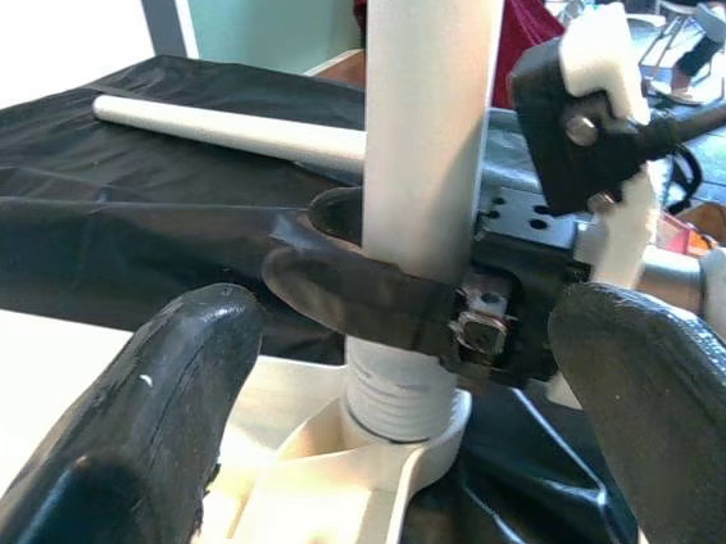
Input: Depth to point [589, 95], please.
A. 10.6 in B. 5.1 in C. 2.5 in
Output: B
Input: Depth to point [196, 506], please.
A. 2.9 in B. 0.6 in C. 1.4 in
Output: A
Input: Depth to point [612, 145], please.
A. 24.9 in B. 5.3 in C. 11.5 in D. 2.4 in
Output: B
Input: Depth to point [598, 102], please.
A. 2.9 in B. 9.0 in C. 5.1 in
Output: C
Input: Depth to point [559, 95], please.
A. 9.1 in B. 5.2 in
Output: B
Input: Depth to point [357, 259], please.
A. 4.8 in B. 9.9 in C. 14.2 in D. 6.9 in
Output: D
